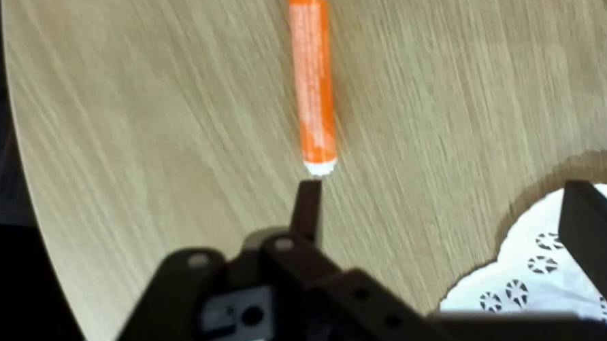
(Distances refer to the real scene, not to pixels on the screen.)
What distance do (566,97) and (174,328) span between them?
18.5cm

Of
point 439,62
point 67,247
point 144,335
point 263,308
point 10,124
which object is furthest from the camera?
point 10,124

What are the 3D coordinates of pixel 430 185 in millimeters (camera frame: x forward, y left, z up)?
(230, -59, -7)

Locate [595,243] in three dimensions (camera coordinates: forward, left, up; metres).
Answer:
(0.135, -0.082, -0.021)

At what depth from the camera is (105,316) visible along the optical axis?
0.949 feet

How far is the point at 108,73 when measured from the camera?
226 mm

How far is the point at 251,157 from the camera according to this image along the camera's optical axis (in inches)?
9.28

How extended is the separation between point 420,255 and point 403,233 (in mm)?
15

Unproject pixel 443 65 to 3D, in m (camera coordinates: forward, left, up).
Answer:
(0.206, -0.059, 0.045)

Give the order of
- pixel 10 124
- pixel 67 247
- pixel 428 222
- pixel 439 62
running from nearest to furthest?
pixel 439 62 < pixel 428 222 < pixel 67 247 < pixel 10 124

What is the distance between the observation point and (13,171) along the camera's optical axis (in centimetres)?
113.4

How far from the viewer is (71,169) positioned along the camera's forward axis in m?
0.25

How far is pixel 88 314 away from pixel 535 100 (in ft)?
0.84

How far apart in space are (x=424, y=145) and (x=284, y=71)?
71 mm

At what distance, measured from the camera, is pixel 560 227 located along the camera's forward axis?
0.521 ft

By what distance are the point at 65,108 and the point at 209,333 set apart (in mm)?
167

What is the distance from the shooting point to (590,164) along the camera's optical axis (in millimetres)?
216

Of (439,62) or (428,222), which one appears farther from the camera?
(428,222)

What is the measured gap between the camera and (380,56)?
0.21 m

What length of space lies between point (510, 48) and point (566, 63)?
0.03 meters

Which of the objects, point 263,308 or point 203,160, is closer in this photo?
point 263,308

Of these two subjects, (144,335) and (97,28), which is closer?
(144,335)

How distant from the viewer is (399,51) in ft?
0.67
